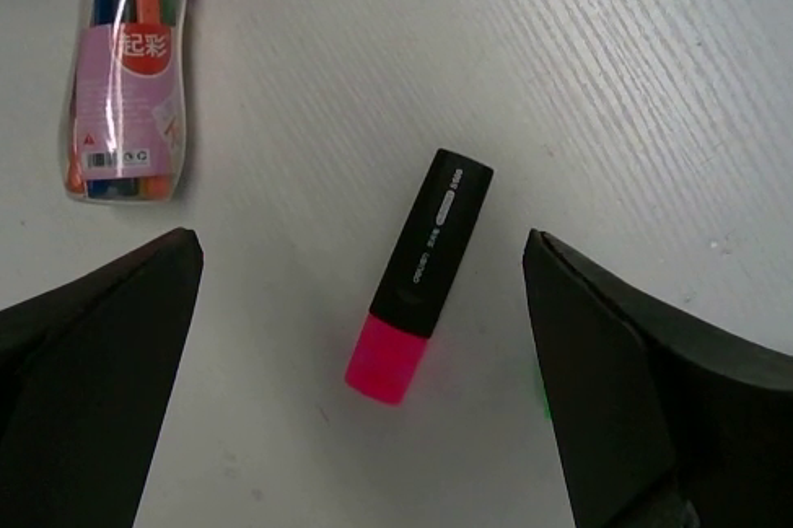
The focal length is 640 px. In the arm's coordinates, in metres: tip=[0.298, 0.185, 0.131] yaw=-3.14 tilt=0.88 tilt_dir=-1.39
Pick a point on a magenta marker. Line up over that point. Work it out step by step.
Magenta marker: pixel (417, 279)
Spot straight below the gripper: (428, 211)
Offset right in the picture ≈ -0.003 m
Offset up in the picture ≈ -0.027 m
Picture right, in the arm's axes = (cos(yaw), sin(yaw)) = (cos(-3.14), sin(-3.14)) = (-1.000, -0.002)
Picture up, in the arm's axes = (-sin(yaw), cos(yaw)) = (0.002, -1.000)
Move = offset right × picture right + offset up × picture up = -0.003 × (-1.000, -0.002) + (-0.027) × (0.002, -1.000) = (0.003, 0.027) m
Target = tip + move = (0.298, 0.185) + (0.003, 0.027) = (0.301, 0.212) m
Length of the move = √(0.003² + 0.027²) = 0.027 m
Already lined up (within 0.02 m)? 0.027 ≥ 0.02, so no
